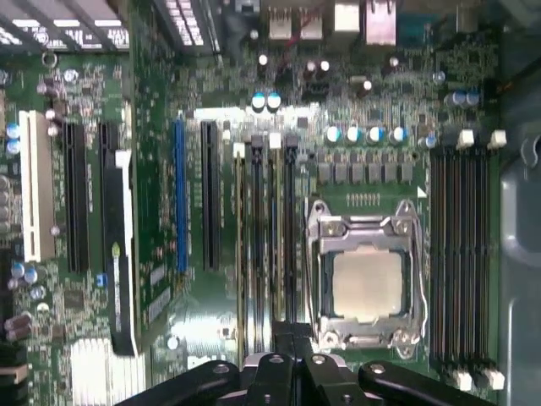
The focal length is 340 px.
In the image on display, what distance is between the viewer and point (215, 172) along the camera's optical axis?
0.205 meters

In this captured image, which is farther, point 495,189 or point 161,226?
point 495,189

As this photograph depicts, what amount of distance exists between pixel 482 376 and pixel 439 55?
0.201 meters

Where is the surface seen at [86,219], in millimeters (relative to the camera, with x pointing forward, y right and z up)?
(204, -112, -7)

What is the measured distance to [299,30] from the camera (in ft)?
0.634

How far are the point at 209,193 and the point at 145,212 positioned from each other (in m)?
0.062

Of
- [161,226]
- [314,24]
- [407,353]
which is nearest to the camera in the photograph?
[161,226]

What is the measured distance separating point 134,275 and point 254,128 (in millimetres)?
113

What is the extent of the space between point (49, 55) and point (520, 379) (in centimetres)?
35.1

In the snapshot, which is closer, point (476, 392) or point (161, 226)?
point (161, 226)

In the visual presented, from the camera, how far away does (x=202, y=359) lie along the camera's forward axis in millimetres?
211

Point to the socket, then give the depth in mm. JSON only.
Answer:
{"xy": [368, 282], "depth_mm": 207}

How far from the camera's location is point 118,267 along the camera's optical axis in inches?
5.48

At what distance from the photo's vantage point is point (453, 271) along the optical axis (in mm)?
213

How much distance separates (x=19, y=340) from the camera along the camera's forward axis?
205 millimetres

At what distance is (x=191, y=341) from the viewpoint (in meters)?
0.210

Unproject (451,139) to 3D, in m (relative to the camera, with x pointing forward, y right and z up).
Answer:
(0.194, 0.107, 0.040)

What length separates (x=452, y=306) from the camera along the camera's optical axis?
213 millimetres
